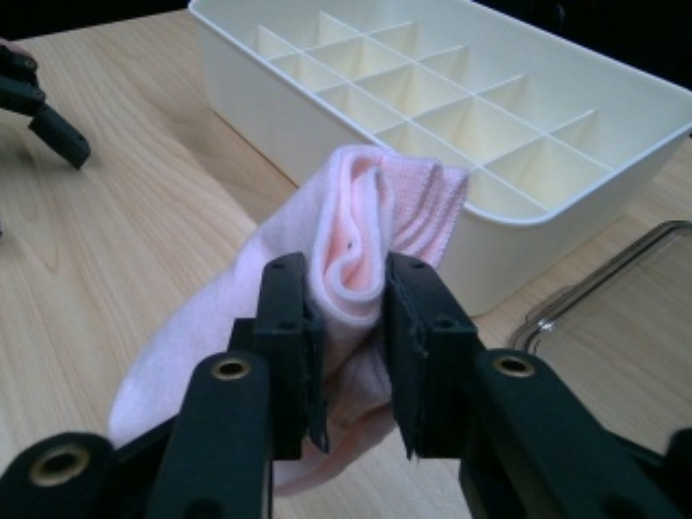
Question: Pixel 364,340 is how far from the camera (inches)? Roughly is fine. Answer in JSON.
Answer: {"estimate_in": 4}

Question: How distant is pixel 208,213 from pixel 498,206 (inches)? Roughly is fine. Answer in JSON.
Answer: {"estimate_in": 7}

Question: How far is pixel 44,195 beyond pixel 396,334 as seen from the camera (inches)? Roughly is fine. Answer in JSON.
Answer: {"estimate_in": 8}

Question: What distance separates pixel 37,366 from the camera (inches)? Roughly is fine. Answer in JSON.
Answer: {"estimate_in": 8}

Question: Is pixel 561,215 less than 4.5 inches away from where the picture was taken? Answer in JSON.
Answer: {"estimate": false}

